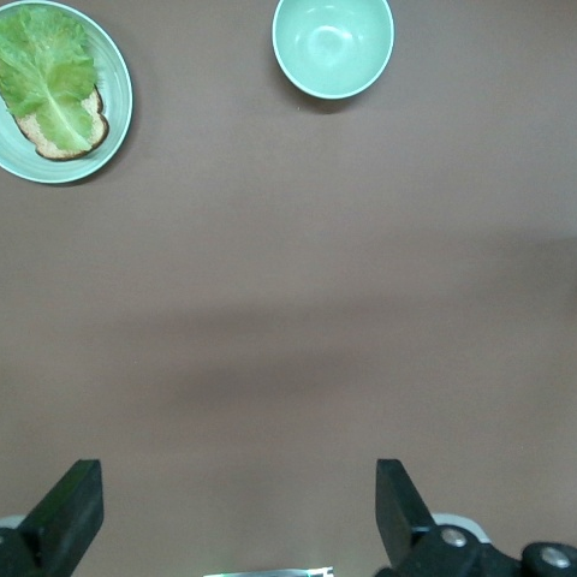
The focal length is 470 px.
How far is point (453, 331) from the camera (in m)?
0.64
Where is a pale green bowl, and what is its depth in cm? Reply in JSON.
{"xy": [334, 47], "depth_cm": 54.8}
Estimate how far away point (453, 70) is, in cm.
57.0
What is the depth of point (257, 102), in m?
0.57
